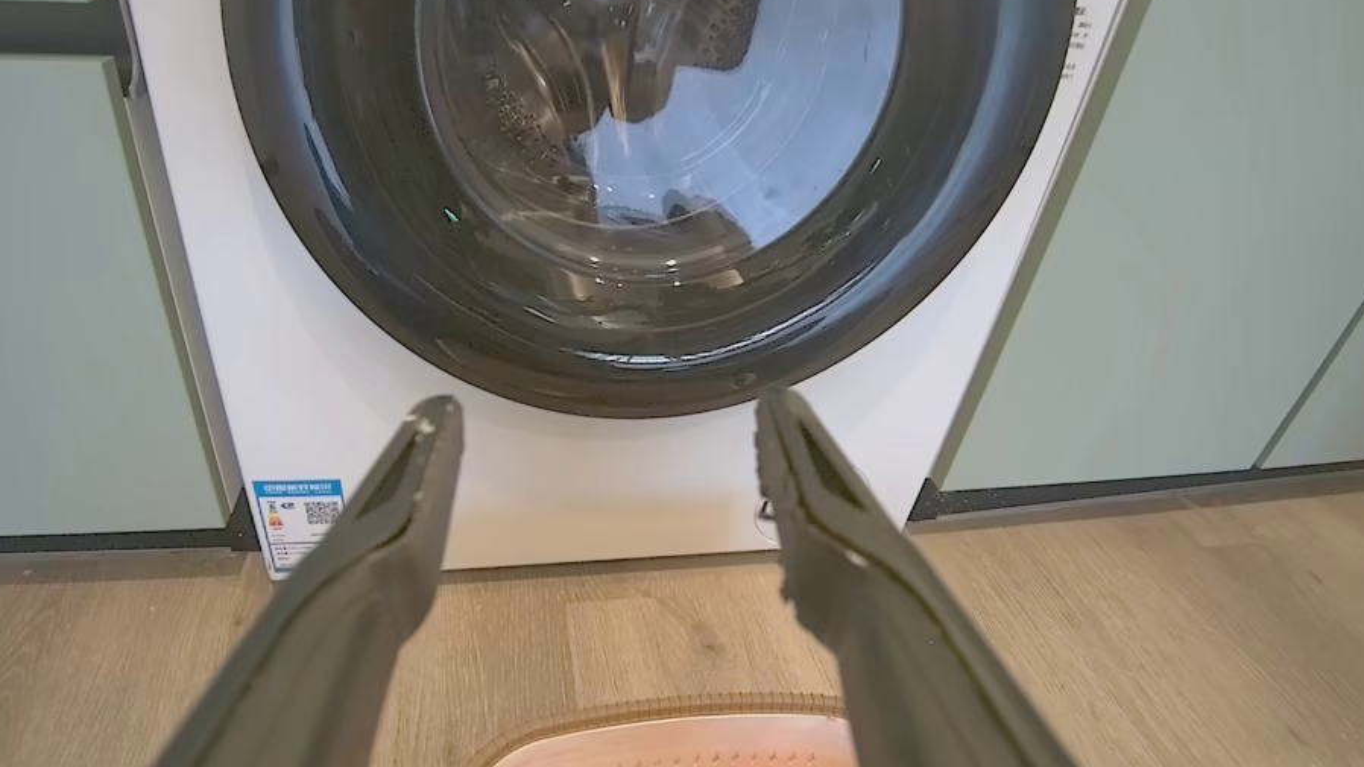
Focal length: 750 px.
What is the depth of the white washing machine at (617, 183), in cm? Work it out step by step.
Actual size ≈ 60.8 cm
Opposite edges: (152, 183), (1050, 183)
Size in the image = 1050 − 152 = 898 px
Distance = focal length × actual size ÷ size in the image = 750 × 60.8 ÷ 898 = 50.8 cm
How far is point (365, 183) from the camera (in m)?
0.439
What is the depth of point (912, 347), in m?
0.606
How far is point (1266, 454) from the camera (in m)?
0.825
